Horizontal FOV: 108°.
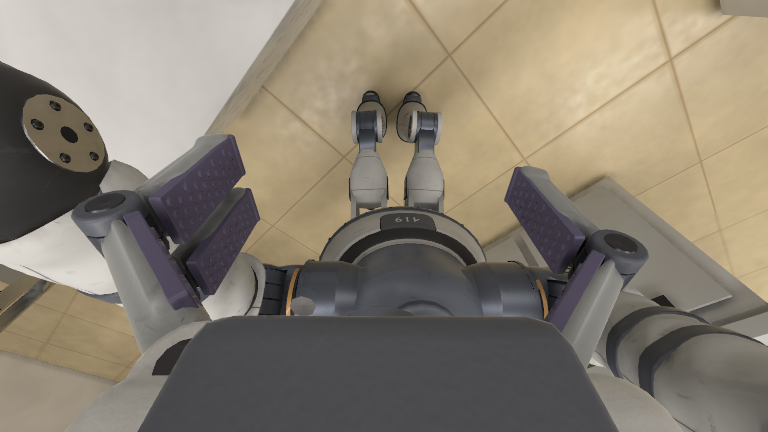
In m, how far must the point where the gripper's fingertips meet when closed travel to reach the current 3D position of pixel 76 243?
0.169

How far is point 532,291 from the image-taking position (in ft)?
1.134

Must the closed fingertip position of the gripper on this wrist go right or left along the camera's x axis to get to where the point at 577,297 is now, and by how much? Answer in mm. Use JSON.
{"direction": "right", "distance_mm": 50}

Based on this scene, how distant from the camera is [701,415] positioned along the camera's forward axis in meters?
0.174

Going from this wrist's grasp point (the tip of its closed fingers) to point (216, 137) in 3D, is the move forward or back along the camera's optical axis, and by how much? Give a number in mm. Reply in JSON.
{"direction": "back", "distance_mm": 21}

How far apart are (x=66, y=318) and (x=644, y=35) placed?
3756mm

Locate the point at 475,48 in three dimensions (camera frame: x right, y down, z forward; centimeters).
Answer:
(34.0, -62.2, 105.2)

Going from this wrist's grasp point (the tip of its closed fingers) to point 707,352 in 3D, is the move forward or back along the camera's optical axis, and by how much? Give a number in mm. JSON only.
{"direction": "forward", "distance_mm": 52}

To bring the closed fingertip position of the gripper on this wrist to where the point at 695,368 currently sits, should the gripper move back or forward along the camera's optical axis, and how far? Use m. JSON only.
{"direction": "forward", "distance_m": 0.050}

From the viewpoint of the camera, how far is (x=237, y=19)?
0.318m

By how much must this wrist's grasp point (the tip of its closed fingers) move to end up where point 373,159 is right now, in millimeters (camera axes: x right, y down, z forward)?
(-26, -136, 629)

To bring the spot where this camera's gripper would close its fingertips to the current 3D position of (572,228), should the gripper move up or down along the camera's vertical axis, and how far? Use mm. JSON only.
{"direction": "down", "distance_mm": 20}

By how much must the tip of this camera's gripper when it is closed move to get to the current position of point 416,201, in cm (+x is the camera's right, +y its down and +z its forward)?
(8.8, -2.3, 62.2)

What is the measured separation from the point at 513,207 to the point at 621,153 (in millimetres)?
1614

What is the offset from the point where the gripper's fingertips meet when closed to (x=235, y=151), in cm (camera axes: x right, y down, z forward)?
(-6.0, -1.1, -1.4)

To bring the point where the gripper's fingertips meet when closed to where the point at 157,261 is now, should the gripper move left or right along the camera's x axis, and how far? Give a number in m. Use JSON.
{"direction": "left", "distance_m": 0.047}

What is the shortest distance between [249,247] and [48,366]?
2606 millimetres

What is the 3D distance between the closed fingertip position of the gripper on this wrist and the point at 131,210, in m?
0.088

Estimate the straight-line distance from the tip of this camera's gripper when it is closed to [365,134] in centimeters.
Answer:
69.6

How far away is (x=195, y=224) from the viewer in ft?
0.310
